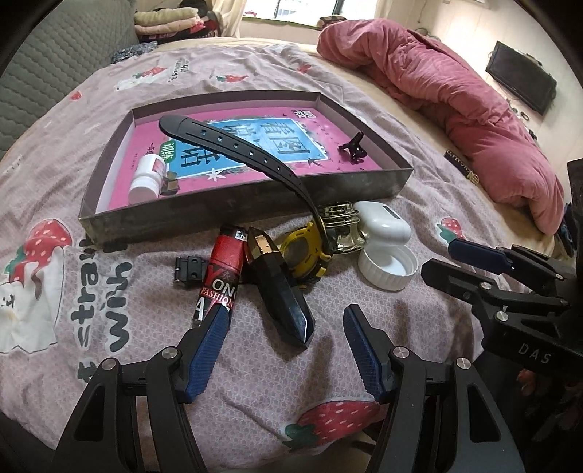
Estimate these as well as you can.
| the dark hair clip near column 352, row 147 camera distance (millimeters) | 230 |
| the yellow watch near column 302, row 251 distance from lens (millimeters) | 152 |
| point column 405, row 327 z distance from camera (millimeters) | 145 |
| depth at the gold knob near column 341, row 226 (millimeters) | 161 |
